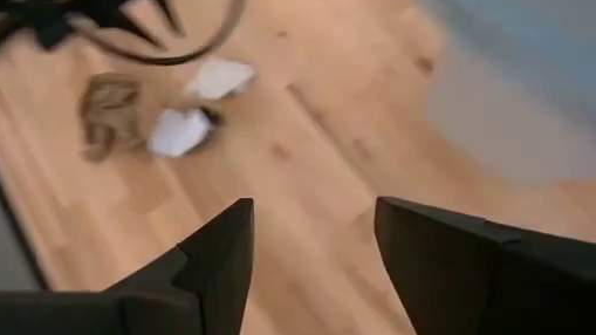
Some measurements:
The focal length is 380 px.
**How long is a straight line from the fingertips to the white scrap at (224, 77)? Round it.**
36cm

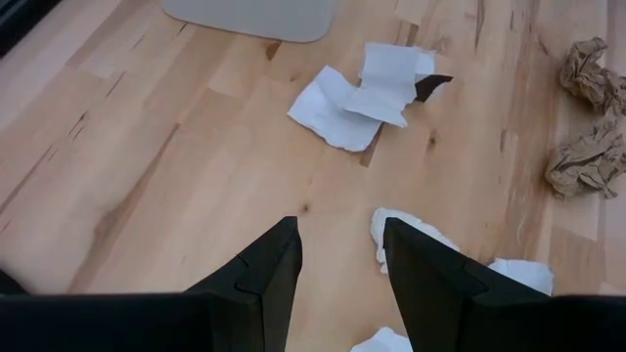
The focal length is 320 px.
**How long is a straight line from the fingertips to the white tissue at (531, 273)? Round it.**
22cm

